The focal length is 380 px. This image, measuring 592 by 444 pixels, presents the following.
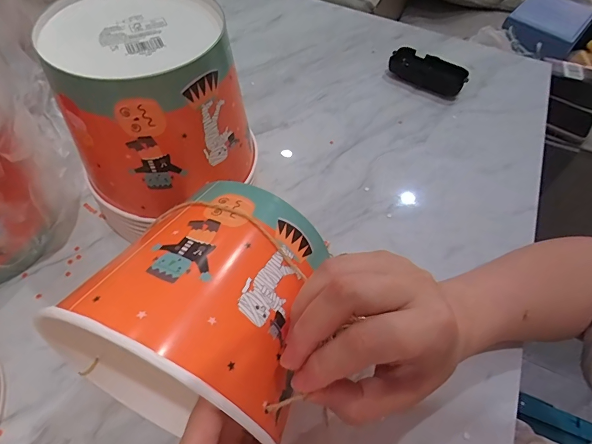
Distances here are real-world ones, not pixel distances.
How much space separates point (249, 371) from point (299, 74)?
0.479 metres

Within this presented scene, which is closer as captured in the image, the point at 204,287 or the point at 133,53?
the point at 204,287

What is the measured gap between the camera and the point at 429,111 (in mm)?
525

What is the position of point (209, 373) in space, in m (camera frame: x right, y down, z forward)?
(-0.041, 0.071, 0.180)

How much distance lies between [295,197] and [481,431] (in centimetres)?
27.4

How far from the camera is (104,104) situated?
0.250m

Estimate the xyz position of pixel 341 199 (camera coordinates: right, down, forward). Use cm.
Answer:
(5.1, -2.5, 43.5)

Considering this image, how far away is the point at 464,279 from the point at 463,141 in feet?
0.827

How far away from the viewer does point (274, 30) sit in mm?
626

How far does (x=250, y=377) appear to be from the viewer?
19.7cm

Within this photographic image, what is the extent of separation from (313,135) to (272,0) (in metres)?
0.345

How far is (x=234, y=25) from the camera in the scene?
61.4 centimetres

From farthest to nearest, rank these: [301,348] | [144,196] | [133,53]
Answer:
[144,196] → [133,53] → [301,348]

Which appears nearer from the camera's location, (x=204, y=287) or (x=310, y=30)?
(x=204, y=287)

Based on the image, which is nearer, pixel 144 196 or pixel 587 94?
pixel 144 196

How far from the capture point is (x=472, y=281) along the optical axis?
0.296m

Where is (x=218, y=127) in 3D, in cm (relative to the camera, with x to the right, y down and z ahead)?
(-6.1, -7.4, 29.9)

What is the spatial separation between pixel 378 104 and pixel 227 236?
0.378 meters

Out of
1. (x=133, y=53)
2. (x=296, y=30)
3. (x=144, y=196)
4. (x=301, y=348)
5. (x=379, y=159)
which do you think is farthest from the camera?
(x=296, y=30)

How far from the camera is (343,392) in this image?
196 millimetres

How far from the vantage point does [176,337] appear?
0.597 feet

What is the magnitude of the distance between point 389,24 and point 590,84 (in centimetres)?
34.9

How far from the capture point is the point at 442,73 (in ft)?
1.815
